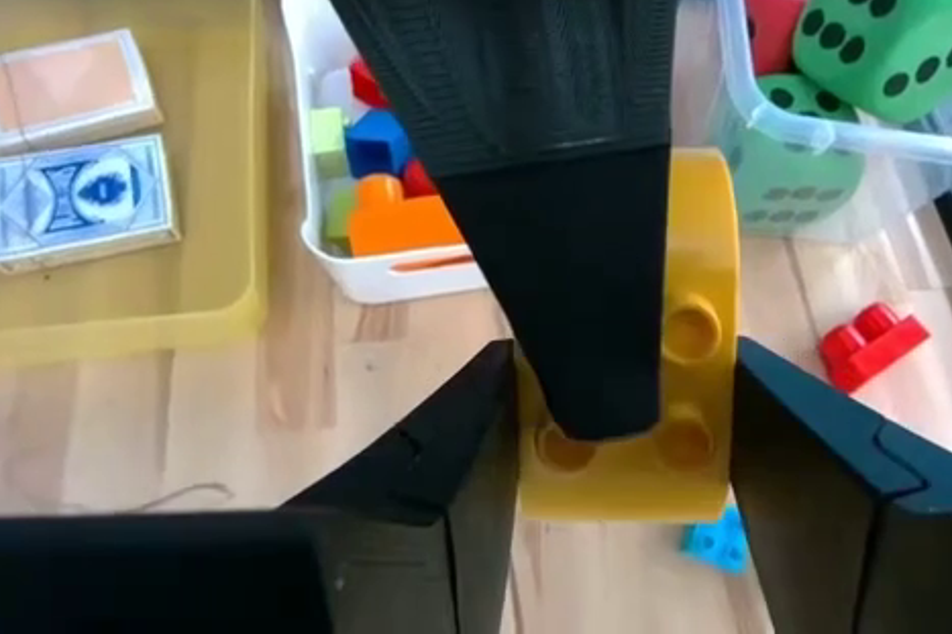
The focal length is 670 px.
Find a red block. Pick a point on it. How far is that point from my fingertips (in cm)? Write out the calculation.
Where the fingertips would meet: at (631, 374), depth ≈ 10.9 cm
Red block: at (863, 347), depth ≈ 41.8 cm
Forward = object depth - fingertip depth = 41.8 - 10.9 = 30.9 cm
Right of the fingertips ≈ 17.7 cm
Down from the fingertips ≈ 3.6 cm
Distance = sqrt(forward^2 + right^2 + down^2) = sqrt(30.9^2 + 17.7^2 + 3.6^2) = 35.8 cm
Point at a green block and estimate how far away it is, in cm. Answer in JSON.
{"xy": [889, 39], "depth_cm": 37.4}
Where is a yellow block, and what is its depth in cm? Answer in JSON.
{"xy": [649, 478], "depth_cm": 9.9}
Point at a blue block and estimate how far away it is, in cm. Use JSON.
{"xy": [378, 151], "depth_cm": 39.6}
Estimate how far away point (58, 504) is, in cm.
33.0
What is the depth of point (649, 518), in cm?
10.4
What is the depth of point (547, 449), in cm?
9.7
